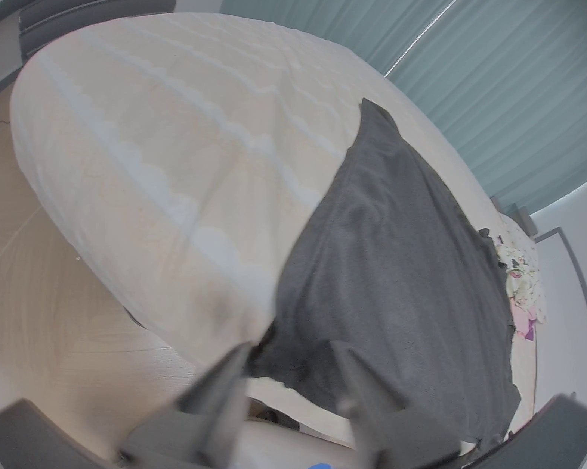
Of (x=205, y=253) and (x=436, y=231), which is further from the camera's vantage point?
(x=436, y=231)

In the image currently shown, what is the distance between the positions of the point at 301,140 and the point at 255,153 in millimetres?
56

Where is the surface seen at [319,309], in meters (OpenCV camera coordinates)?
(0.014, 0.041, 0.102)

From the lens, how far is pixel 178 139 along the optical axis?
110mm

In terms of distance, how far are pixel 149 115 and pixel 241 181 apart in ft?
0.293

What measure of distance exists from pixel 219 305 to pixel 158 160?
0.302ft

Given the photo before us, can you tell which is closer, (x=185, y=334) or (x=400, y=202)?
(x=185, y=334)

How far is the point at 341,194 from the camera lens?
14.5 cm

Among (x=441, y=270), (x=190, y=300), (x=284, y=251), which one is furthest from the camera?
(x=441, y=270)

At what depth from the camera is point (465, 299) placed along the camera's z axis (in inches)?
7.42

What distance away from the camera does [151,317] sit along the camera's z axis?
0.092 metres

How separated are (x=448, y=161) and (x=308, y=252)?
2.324ft

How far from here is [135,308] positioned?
0.314 feet

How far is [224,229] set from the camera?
0.329 ft

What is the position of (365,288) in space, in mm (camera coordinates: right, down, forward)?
(47, 35, 120)

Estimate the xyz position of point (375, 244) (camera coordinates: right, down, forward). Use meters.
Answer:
(0.061, 0.007, 0.139)

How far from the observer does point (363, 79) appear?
0.463 m

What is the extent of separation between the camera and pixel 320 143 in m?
0.181

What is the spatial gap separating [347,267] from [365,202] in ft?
0.204

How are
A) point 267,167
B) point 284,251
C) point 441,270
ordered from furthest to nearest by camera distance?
point 441,270 > point 267,167 > point 284,251

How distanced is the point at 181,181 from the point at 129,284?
0.216 ft

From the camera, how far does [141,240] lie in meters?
0.084

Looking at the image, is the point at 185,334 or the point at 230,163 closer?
the point at 185,334
